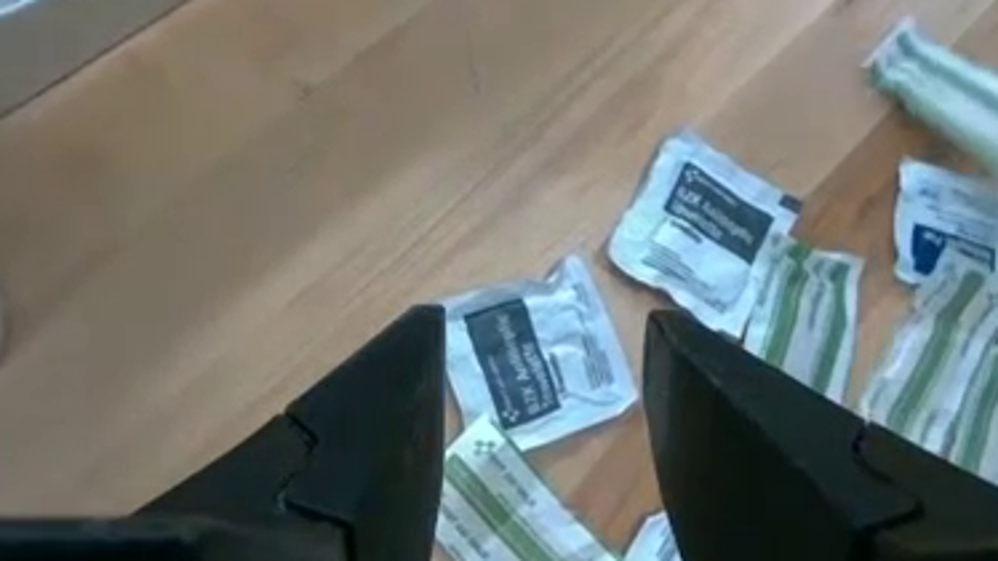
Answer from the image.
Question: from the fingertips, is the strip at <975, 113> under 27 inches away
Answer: Yes

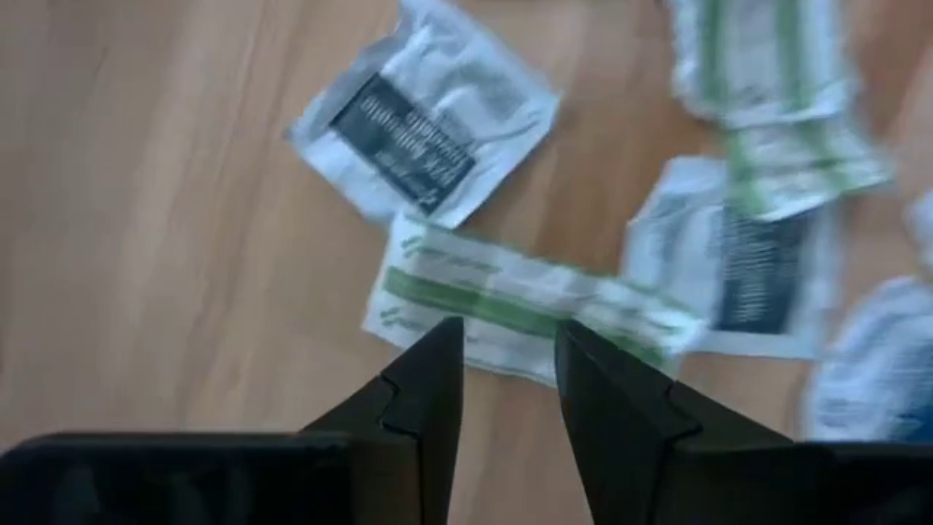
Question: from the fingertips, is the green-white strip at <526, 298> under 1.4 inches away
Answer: Yes

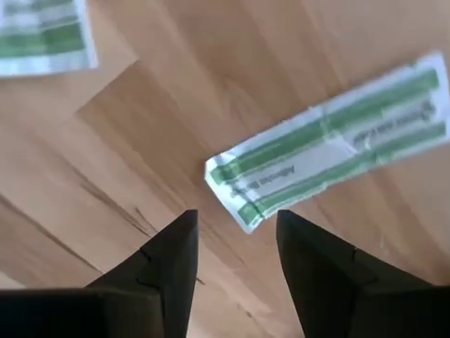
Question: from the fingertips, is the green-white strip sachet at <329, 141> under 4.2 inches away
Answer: Yes

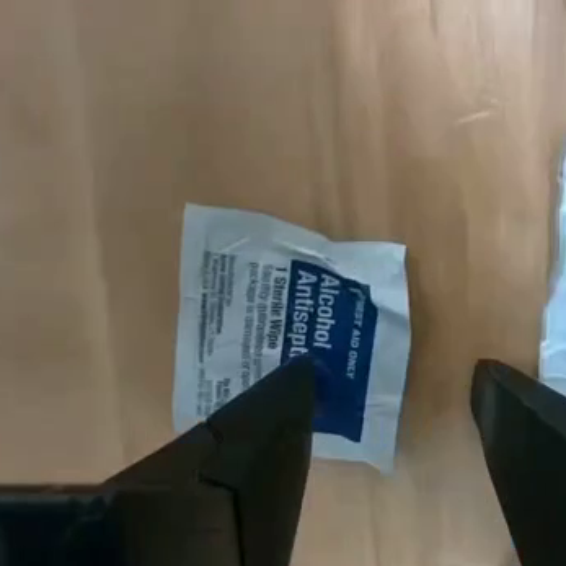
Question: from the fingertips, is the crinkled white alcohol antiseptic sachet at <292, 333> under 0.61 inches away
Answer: No

